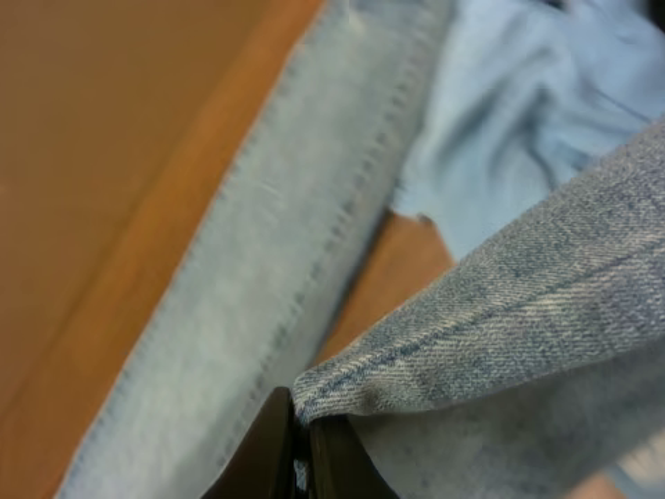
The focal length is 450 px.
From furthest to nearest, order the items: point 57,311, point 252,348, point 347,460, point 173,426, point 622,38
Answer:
1. point 57,311
2. point 173,426
3. point 252,348
4. point 622,38
5. point 347,460

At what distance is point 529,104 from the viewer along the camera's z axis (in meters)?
0.200

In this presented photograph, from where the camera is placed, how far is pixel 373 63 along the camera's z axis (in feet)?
0.962

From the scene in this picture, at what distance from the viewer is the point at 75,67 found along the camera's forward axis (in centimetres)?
33.7

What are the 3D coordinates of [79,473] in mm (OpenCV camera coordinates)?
(-258, 228, 438)

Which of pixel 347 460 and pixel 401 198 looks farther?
pixel 401 198

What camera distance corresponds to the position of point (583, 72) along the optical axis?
185 mm

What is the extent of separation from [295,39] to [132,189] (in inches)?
8.98

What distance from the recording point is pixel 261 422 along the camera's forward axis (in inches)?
2.95

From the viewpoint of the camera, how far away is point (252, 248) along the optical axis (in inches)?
13.20

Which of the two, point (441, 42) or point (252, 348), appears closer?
point (441, 42)

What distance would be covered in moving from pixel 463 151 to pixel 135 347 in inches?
13.61

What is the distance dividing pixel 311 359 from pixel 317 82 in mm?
194

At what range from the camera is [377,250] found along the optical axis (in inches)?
10.56

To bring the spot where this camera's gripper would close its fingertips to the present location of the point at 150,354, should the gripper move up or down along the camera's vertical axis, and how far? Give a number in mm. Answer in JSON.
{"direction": "down", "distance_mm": 60}

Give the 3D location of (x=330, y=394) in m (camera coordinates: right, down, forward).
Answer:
(-0.001, 0.028, 0.088)

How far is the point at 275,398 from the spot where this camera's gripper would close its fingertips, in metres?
0.012

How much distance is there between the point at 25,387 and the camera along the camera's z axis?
566mm

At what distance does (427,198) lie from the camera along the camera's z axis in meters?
0.233

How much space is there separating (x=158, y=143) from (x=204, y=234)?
0.394 feet

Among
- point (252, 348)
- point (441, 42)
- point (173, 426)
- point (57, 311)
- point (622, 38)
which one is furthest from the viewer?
point (57, 311)

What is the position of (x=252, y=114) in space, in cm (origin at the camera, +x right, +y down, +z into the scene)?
(-6.6, -11.0, 36.3)

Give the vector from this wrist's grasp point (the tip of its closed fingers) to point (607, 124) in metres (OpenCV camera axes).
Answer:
(0.114, -0.083, 0.087)

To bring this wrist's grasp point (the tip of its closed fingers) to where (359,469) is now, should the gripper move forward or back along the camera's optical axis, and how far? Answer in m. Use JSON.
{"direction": "back", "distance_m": 0.034}

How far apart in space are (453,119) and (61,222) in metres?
0.392

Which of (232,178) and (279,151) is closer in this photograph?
(279,151)

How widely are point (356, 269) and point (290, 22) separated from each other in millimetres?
214
